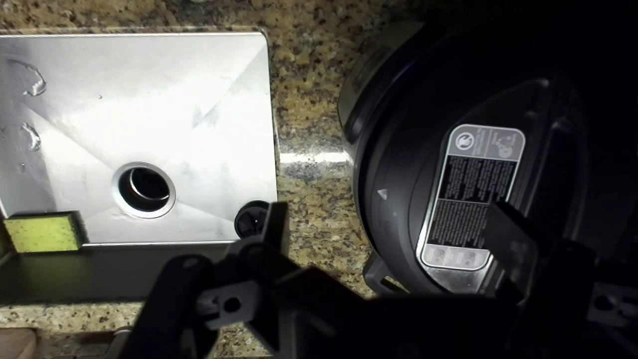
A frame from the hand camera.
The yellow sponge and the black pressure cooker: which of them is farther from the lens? Farther: the yellow sponge
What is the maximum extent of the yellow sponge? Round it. Around 12 cm long.
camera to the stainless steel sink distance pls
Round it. About 63 cm from the camera.
